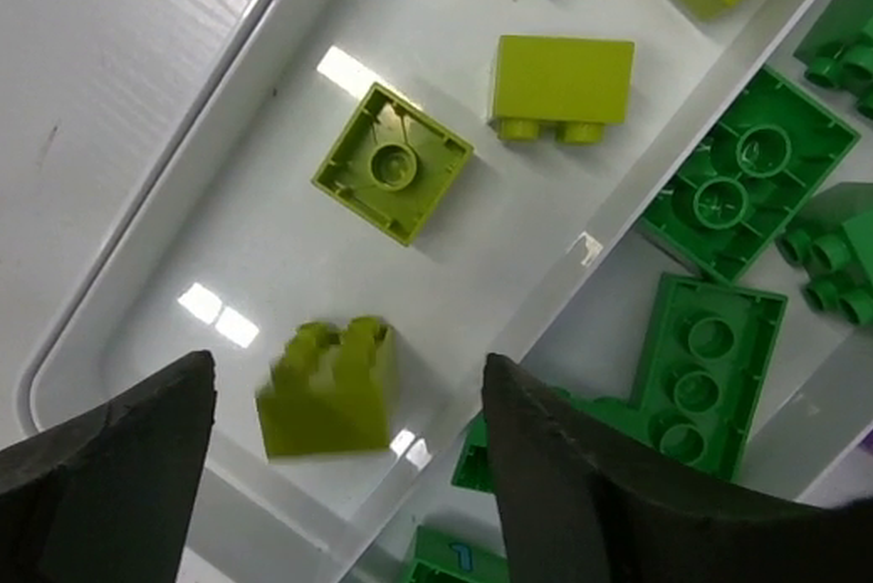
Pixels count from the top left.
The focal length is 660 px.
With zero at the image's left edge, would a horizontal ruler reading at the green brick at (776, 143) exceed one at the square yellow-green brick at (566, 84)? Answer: yes
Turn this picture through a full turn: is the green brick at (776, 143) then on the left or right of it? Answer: right
